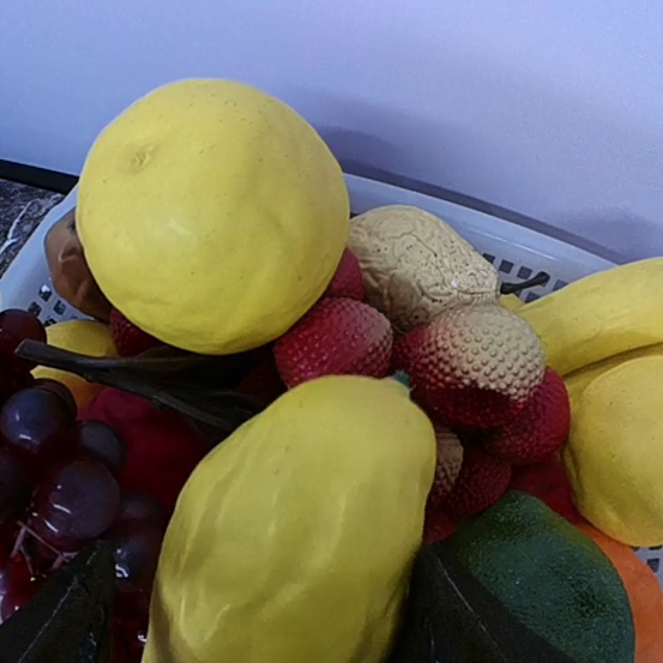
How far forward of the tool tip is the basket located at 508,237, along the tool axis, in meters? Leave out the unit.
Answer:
0.150
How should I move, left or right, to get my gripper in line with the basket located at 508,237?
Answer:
right
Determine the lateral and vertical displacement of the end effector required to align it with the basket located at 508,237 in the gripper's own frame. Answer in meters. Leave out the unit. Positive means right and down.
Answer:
0.119, -0.034
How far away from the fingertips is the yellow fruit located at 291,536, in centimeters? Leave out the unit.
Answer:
1.9
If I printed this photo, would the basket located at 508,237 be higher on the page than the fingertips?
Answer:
yes
